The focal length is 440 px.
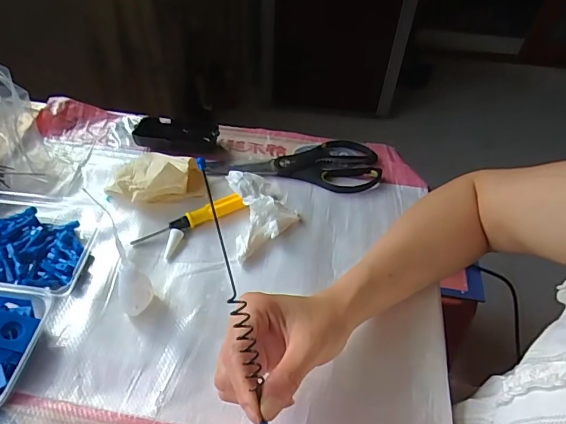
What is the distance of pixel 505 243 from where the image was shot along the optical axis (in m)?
0.428

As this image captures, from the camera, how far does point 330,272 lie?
1.536ft

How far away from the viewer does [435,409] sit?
373mm

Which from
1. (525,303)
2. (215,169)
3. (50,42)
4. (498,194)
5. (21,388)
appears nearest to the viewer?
(21,388)

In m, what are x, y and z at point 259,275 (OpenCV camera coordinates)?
(-0.025, 0.066, 0.456)

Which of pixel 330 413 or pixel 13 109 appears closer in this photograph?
pixel 330 413

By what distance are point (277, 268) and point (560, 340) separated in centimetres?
24.8

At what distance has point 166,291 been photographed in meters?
0.439

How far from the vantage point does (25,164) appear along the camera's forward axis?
1.702 ft

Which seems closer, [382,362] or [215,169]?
[382,362]

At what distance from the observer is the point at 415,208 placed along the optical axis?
0.465 m

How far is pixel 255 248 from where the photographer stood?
0.471 metres

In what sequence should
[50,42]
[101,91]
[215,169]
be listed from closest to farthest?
[215,169], [50,42], [101,91]

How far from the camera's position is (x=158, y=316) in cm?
42.0

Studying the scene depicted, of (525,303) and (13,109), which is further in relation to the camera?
(525,303)

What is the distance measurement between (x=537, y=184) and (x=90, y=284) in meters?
0.437

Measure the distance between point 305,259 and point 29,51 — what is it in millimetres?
1479

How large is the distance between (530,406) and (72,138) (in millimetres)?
597

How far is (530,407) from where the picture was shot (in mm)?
318

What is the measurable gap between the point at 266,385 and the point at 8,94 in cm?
52.0

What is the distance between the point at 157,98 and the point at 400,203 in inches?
58.24

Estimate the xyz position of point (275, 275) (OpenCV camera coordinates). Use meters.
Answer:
(-0.009, 0.067, 0.456)

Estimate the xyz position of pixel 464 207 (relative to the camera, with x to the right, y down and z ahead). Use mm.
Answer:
(180, -4, 447)
